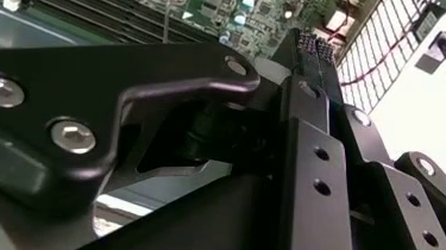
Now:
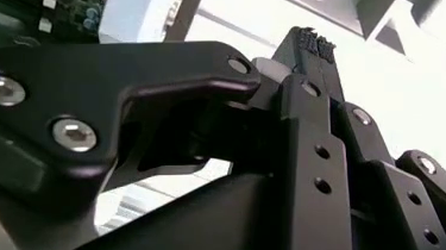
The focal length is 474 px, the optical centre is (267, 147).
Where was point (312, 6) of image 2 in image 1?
hidden
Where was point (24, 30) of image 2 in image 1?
hidden
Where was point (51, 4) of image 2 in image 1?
hidden
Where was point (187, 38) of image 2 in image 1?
hidden
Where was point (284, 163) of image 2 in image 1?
on the gripper
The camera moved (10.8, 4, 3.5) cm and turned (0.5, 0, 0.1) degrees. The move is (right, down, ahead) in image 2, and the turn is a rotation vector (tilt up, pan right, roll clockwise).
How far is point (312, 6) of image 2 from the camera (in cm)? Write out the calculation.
Same point in image 1: hidden, so can't triangulate
Estimated depth ≈ 34.9 cm
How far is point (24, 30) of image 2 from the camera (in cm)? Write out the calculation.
Same point in image 1: hidden, so can't triangulate
Estimated depth ≈ 34.3 cm
